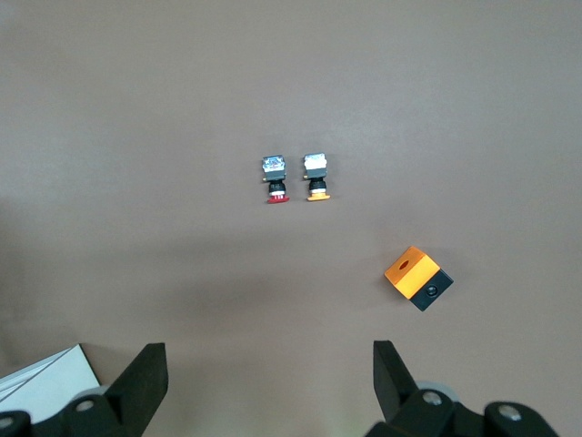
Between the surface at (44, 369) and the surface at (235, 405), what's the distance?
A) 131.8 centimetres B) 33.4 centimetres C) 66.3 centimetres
B) 33.4 centimetres
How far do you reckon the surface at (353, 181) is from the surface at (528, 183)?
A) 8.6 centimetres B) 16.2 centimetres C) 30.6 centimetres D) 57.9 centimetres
C) 30.6 centimetres
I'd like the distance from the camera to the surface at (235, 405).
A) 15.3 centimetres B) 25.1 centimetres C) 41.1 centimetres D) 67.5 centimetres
D) 67.5 centimetres
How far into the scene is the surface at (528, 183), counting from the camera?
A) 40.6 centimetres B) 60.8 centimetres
B) 60.8 centimetres
